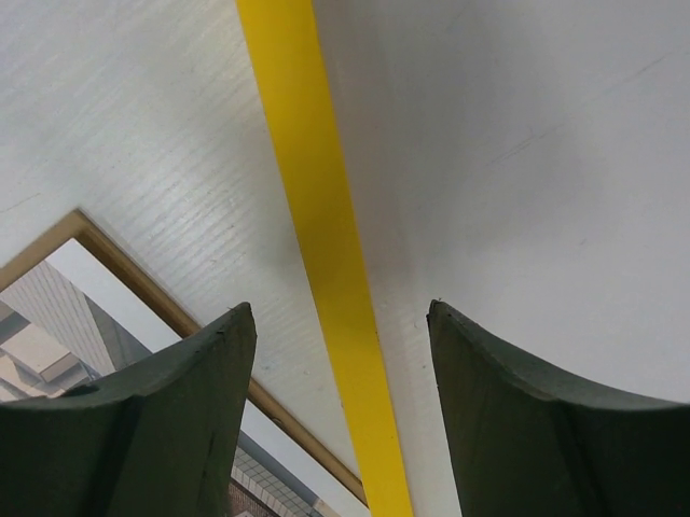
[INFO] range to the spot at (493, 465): 87 millimeters
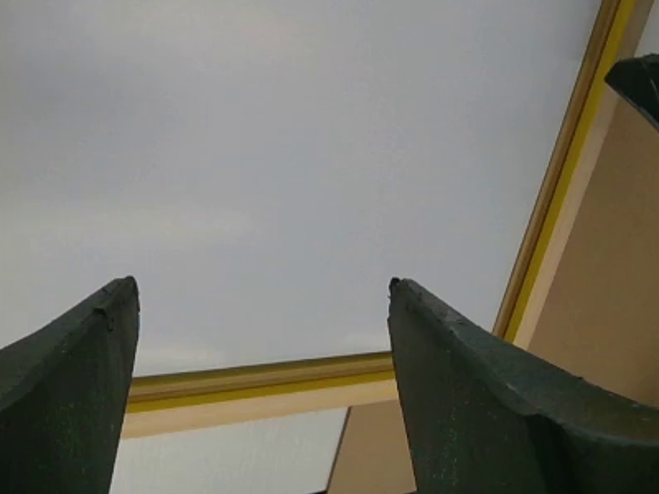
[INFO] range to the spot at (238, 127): 275 millimeters
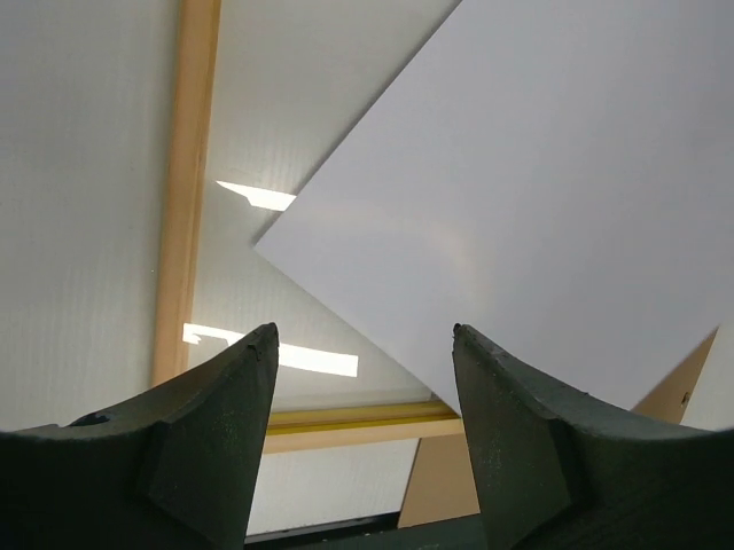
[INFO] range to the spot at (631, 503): 53 millimeters
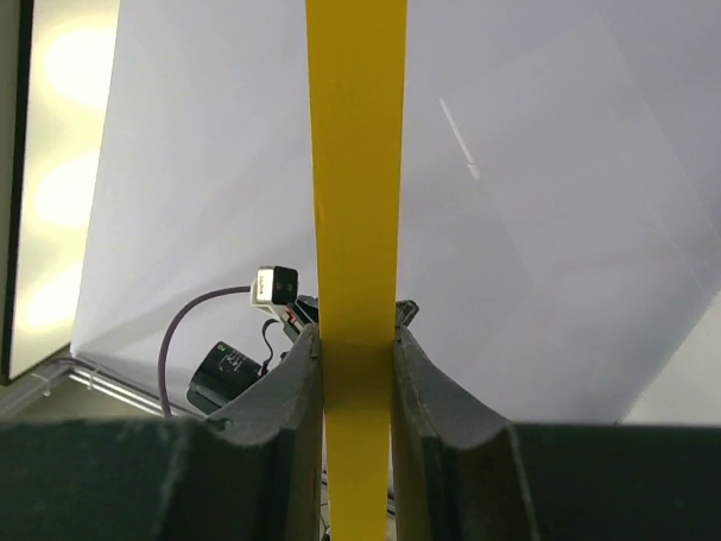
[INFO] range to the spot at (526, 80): 603 millimeters
